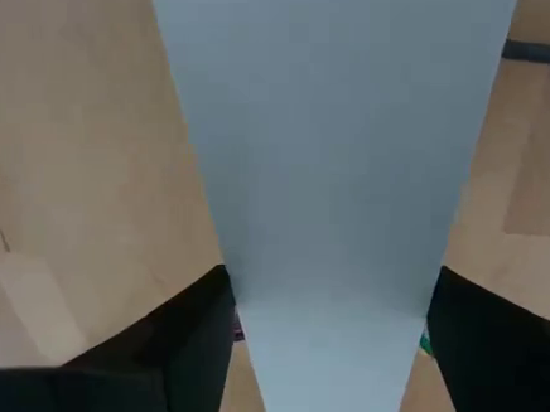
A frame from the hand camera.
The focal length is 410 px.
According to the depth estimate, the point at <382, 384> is 11.6 cm from the camera.
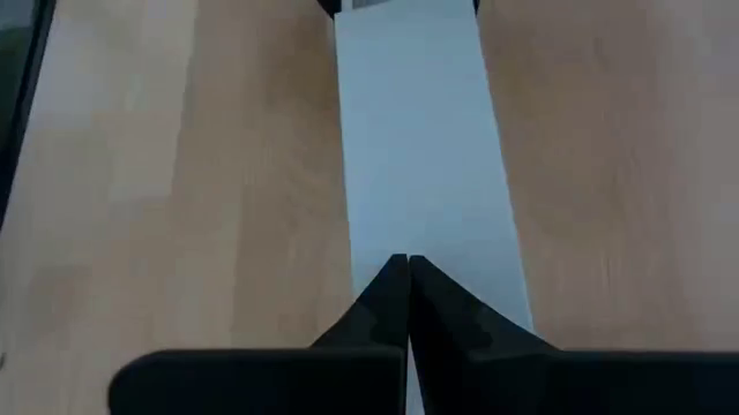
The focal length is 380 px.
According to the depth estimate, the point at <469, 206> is 10.2 cm from the camera.
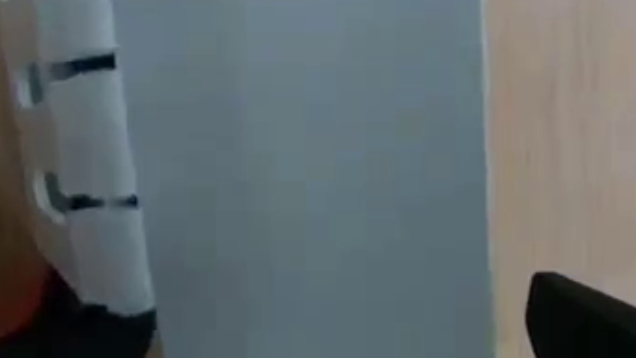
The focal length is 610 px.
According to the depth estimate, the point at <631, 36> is 21.1 cm from the camera.
